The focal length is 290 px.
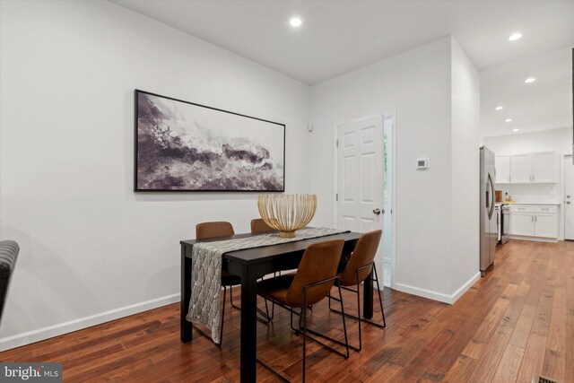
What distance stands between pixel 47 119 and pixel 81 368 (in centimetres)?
181

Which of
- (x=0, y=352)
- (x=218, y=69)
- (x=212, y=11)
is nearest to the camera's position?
(x=0, y=352)

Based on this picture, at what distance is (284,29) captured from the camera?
9.87 ft

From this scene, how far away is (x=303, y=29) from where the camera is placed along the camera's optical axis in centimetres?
300

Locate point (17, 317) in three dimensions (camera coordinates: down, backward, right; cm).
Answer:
(93, -212, -197)

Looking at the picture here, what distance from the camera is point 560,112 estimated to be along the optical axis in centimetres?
573

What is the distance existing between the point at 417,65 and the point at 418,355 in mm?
2955

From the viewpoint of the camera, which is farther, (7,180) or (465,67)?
(465,67)

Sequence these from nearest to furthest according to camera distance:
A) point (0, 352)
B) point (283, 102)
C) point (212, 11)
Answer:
1. point (0, 352)
2. point (212, 11)
3. point (283, 102)

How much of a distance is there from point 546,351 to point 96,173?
3.75 m

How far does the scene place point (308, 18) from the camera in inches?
111

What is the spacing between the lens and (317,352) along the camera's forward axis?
2055 mm

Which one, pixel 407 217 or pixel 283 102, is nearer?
pixel 407 217

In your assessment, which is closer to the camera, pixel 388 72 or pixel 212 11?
pixel 212 11

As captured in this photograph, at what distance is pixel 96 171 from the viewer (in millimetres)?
2479

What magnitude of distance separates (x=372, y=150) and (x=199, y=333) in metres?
2.72

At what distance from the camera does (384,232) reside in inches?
166

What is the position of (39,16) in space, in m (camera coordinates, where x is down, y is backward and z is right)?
(-1.33, -2.21, -1.88)

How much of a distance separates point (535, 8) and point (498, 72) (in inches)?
60.3

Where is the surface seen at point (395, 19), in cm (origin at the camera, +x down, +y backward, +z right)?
(-166, -281, 105)

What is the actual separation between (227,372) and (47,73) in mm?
2561

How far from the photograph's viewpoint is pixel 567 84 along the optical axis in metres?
4.34

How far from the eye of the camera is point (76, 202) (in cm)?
238
